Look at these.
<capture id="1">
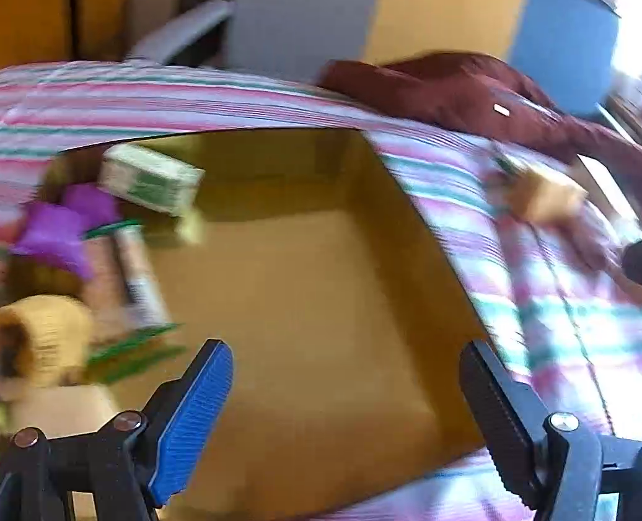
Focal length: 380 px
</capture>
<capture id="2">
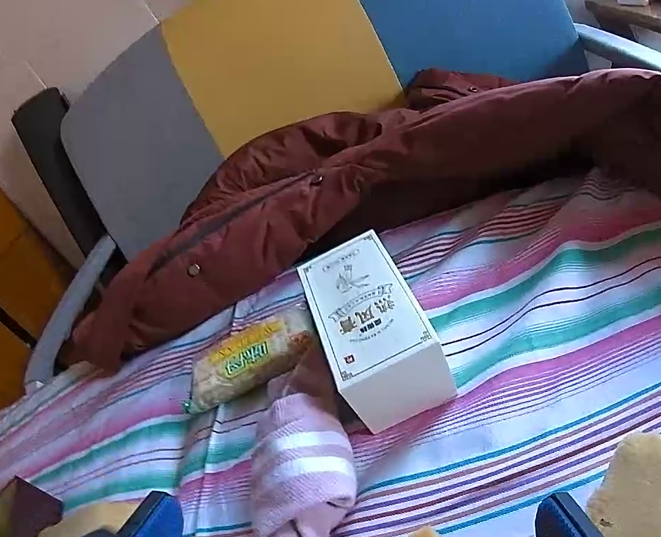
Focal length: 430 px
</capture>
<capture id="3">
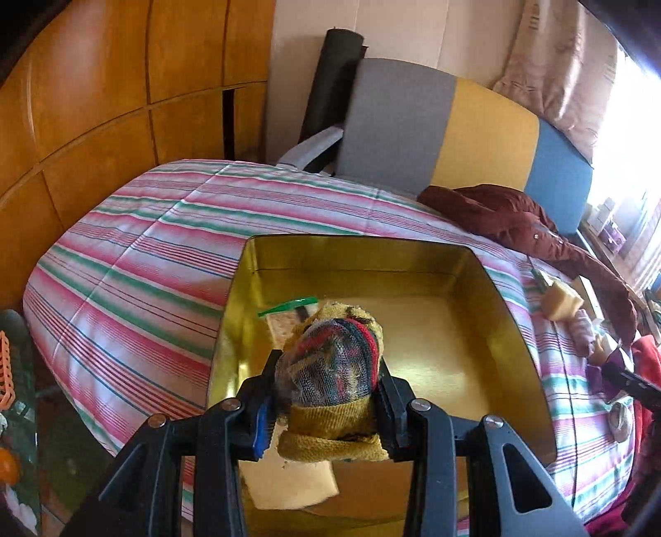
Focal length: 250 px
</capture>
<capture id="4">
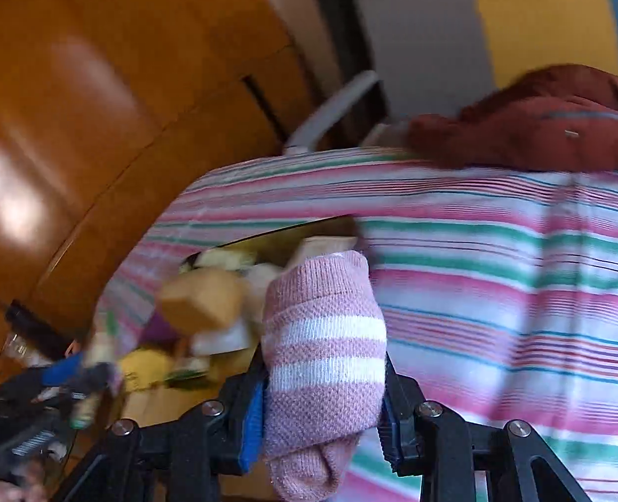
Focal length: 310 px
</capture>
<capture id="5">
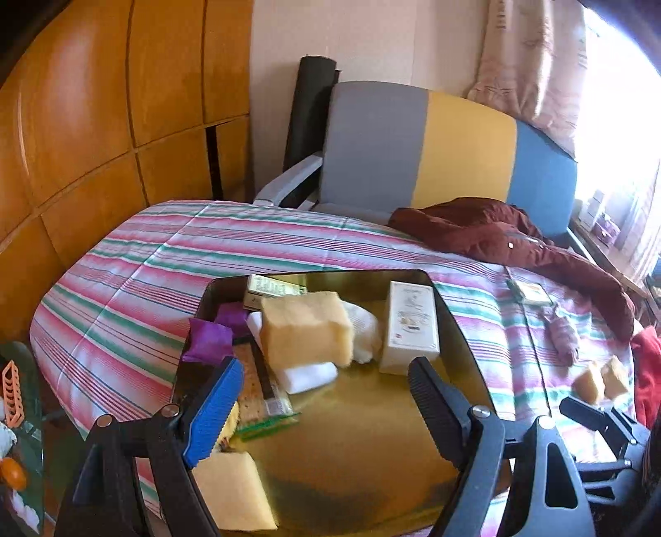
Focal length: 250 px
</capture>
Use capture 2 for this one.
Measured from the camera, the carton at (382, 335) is 19.9cm away.
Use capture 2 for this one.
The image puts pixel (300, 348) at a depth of 26.9cm.
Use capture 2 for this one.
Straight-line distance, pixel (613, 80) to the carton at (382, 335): 22.5cm.
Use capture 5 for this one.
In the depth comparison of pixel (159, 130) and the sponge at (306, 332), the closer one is the sponge at (306, 332).
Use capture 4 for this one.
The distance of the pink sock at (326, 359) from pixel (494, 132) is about 30.4cm.
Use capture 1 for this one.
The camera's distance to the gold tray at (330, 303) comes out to 27.0cm.
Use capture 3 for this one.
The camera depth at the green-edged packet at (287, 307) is 23.5cm.
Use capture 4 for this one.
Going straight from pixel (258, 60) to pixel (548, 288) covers 129.8cm.
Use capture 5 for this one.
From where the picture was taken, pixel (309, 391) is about 24.8cm away.
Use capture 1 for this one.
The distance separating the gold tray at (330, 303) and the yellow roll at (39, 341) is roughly 19.0cm.
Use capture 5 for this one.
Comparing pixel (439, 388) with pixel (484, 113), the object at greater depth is pixel (484, 113).
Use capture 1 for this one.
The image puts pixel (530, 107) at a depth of 47.0cm.
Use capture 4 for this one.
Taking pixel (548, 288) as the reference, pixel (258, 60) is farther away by 90.3cm.
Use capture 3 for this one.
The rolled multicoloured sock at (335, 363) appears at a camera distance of 9.0cm.
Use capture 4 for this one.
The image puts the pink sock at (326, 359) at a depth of 9.0cm.
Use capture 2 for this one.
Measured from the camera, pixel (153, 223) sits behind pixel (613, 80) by 74.5cm.
